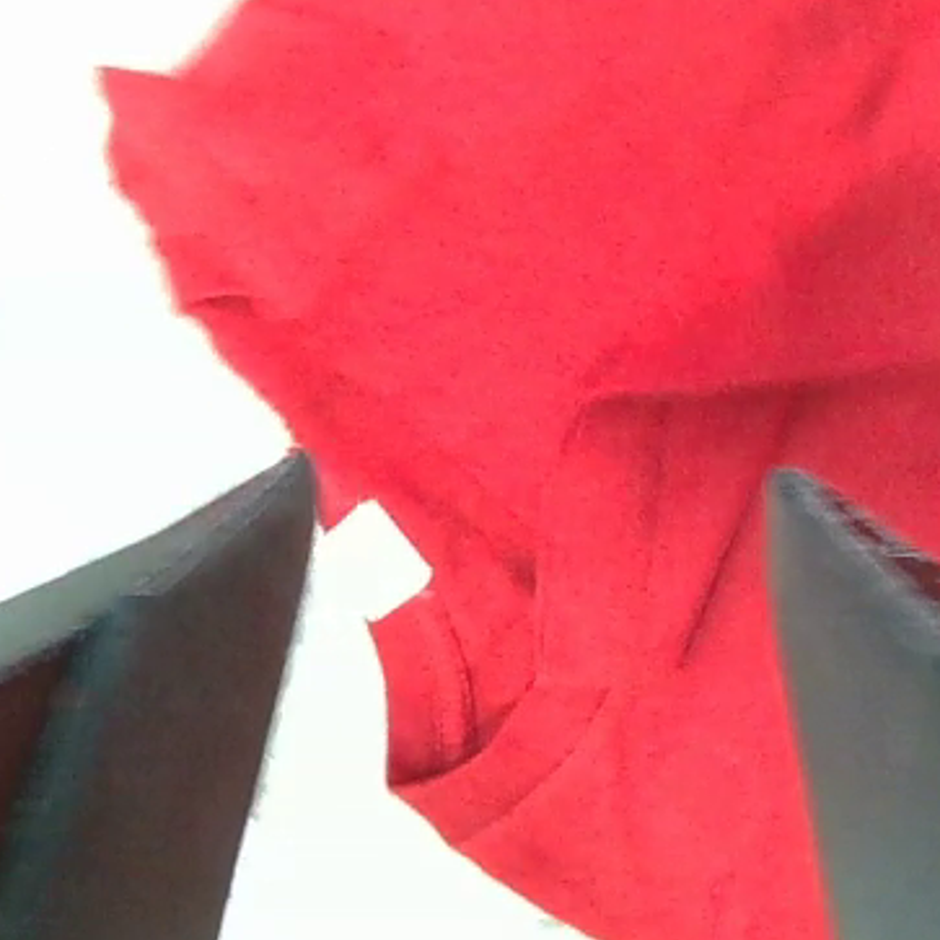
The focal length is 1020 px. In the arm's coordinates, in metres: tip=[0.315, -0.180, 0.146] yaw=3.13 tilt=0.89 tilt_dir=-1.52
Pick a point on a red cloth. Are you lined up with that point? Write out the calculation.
Red cloth: pixel (910, 120)
Going straight down, the gripper lands at: (597, 434)
Offset right in the image ≈ 0.079 m
Offset up in the image ≈ 0.082 m
Image right, in the arm's axes = (cos(yaw), sin(yaw)) = (cos(3.13), sin(3.13)) = (-1.000, 0.012)
Image up, in the arm's axes = (-sin(yaw), cos(yaw)) = (-0.012, -1.000)
Move = offset right × image right + offset up × image up = 0.079 × (-1.000, 0.012) + 0.082 × (-0.012, -1.000) = (-0.080, -0.081) m
Target = tip + move = (0.315, -0.180) + (-0.080, -0.081) = (0.235, -0.261) m
Length of the move = √((-0.080)² + (-0.081)²) = 0.114 m
Lined up (within 0.02 m)? 0.114 ≥ 0.02, so no
